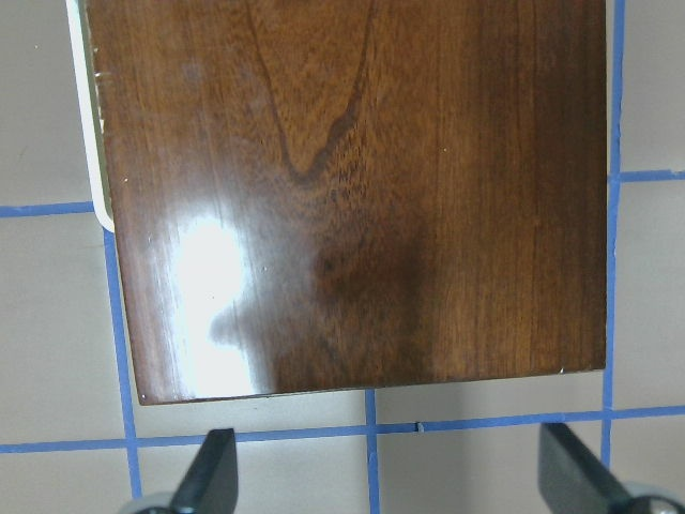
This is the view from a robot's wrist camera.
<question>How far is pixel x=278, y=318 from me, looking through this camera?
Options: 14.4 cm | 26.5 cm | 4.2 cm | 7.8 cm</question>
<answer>26.5 cm</answer>
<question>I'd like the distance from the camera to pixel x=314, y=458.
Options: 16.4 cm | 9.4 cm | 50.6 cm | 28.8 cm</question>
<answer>50.6 cm</answer>
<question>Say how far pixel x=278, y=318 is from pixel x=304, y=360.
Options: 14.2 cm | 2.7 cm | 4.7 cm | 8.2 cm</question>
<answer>2.7 cm</answer>
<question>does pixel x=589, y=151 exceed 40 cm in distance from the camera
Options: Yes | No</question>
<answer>No</answer>
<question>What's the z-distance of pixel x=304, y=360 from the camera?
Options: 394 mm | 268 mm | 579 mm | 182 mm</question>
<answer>268 mm</answer>
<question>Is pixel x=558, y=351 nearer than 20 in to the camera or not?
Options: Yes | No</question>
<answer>Yes</answer>
